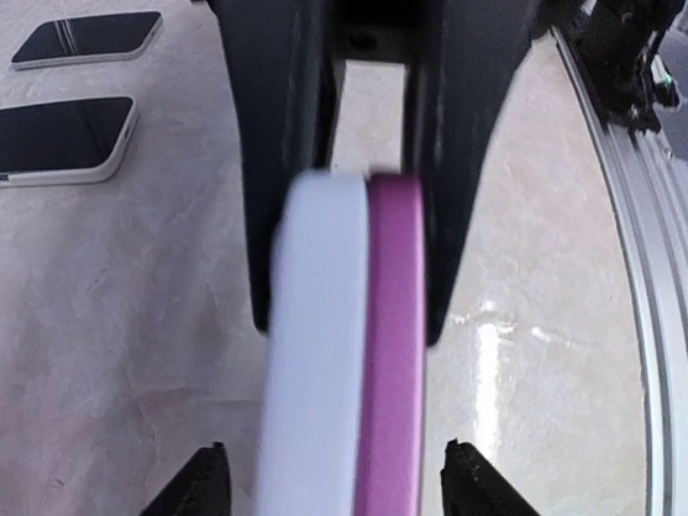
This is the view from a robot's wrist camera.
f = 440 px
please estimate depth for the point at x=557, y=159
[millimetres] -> 282 millimetres
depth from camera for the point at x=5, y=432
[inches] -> 6.5 inches
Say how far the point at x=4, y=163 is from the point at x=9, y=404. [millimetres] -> 165 millimetres
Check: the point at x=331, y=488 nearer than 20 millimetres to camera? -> No
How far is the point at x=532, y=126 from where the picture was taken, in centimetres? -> 29.7 centimetres
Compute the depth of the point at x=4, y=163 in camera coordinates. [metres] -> 0.232 metres
